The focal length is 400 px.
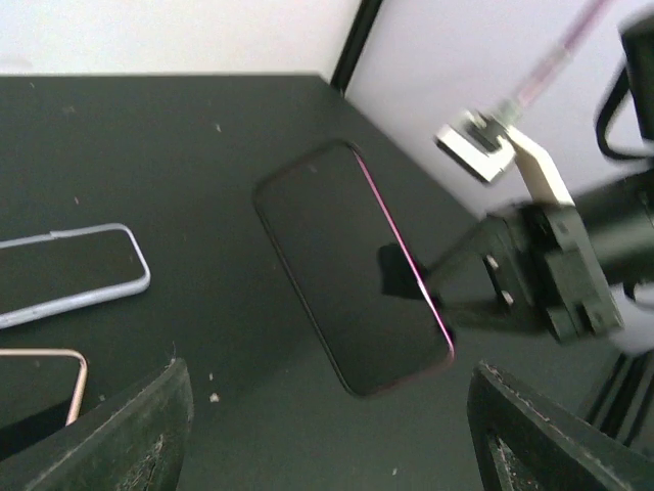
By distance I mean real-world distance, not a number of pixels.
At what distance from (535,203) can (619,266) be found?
0.052 meters

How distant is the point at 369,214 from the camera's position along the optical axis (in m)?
0.237

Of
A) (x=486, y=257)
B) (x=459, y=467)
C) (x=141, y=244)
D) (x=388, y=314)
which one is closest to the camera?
(x=486, y=257)

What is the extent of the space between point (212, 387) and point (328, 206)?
0.186m

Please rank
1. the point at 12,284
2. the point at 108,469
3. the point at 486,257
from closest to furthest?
the point at 108,469, the point at 486,257, the point at 12,284

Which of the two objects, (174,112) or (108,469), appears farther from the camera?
(174,112)

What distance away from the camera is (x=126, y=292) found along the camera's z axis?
34.4 centimetres

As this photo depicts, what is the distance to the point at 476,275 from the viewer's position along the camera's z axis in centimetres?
54.6

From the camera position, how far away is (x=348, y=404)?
0.355 metres

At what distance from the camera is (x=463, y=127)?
216 millimetres

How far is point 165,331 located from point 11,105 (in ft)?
1.124

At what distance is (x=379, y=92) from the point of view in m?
0.808

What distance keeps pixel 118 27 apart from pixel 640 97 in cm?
58.7

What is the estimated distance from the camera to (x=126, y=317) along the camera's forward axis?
0.336 metres

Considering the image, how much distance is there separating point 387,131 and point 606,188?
0.643 metres

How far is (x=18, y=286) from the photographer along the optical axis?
311 mm

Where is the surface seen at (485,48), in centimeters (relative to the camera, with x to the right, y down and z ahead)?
(25.4, -32.1, 63.9)

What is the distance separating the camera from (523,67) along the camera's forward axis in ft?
1.995

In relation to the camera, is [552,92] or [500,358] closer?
[500,358]

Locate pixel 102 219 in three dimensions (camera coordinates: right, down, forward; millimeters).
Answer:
(-223, -28, 394)

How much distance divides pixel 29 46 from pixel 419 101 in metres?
0.599

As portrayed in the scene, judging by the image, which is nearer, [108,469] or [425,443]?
[108,469]

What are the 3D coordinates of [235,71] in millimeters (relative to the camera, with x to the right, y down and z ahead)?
(-160, -305, 690)
